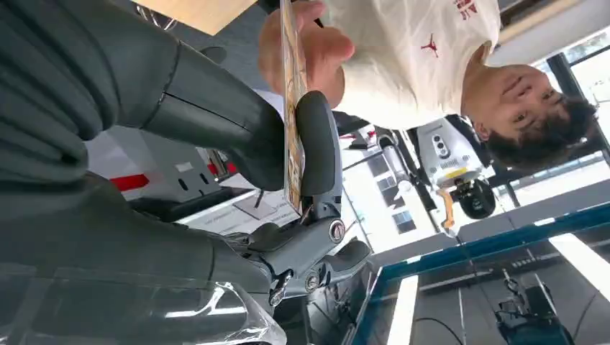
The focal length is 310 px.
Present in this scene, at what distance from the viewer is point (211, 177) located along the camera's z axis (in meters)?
1.19

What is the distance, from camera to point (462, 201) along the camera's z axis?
1.79m

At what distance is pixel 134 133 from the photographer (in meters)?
1.06

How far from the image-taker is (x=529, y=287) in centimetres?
165.7

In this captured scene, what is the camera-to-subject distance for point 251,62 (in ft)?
8.50
